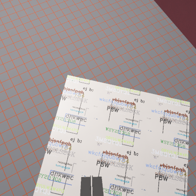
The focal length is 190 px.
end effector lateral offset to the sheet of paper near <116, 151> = Right 39 mm
